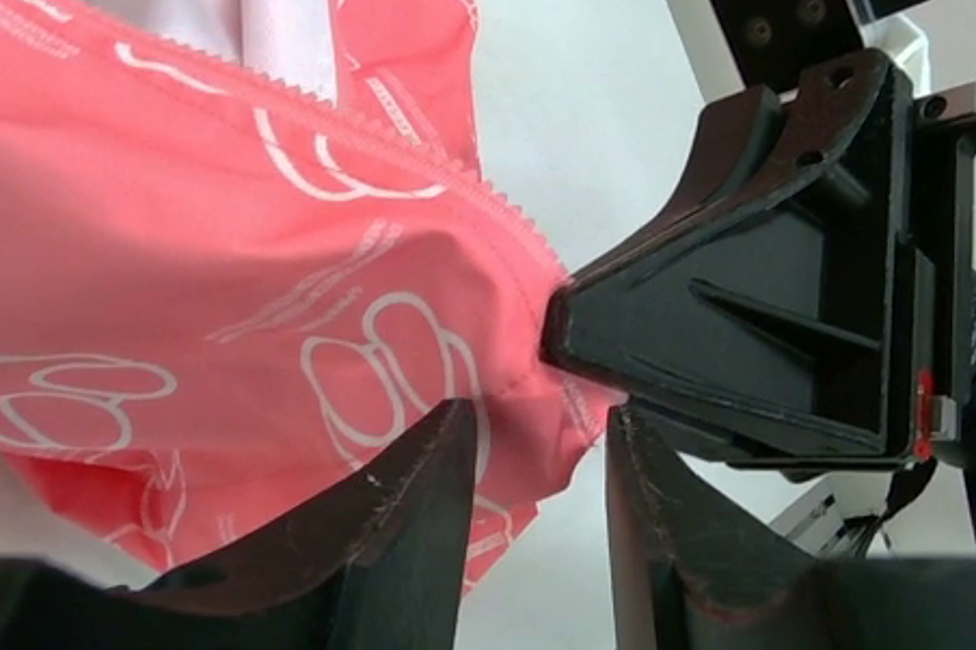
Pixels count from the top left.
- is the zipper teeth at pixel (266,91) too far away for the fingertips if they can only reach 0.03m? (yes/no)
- yes
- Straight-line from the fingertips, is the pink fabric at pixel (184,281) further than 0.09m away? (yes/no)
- no
